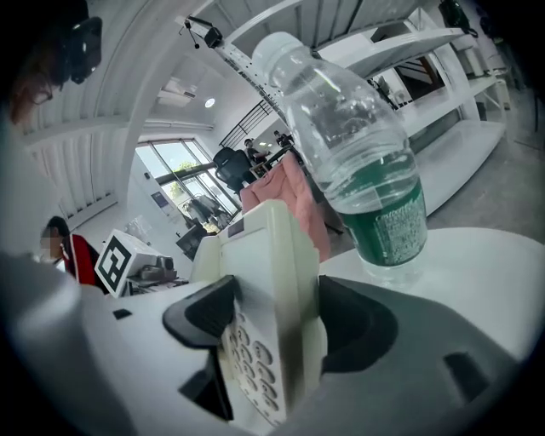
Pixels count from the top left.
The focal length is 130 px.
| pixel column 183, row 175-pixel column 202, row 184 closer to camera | pixel column 183, row 175 |
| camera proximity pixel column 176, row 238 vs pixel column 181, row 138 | pixel column 176, row 238 |
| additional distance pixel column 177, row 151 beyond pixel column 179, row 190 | 0.59 meters |
